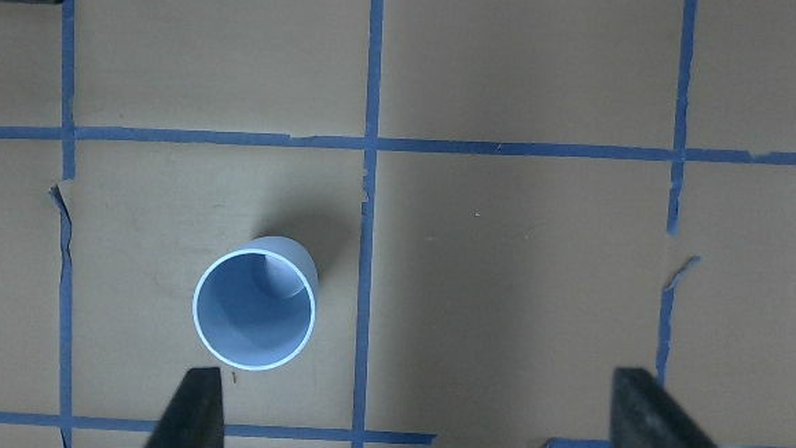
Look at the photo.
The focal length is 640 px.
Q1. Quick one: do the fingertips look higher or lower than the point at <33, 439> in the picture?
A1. In the picture, the fingertips appear higher than the point at <33, 439>.

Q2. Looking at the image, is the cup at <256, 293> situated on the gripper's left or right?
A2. It's left for the cup at <256, 293>.

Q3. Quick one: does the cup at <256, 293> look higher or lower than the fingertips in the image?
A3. The cup at <256, 293> is higher in the image.

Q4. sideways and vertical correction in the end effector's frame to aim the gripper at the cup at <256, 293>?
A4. The gripper should go 4 in left and 4 in down.

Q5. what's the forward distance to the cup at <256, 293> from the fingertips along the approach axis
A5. 13 in along the approach axis.

